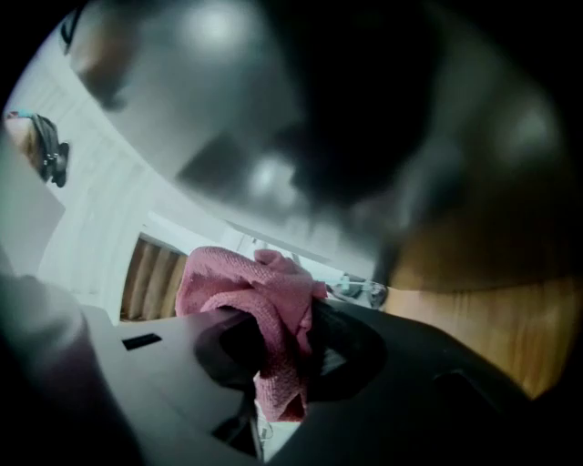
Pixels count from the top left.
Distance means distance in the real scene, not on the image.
distance point (219,289) and point (176,285)
No need to be exact.
Around 233 centimetres.
distance point (220,287) and point (197,280)
No need to be exact.
Around 2 centimetres.
what depth is point (176,285) at
No need to be exact.
Around 160 centimetres.
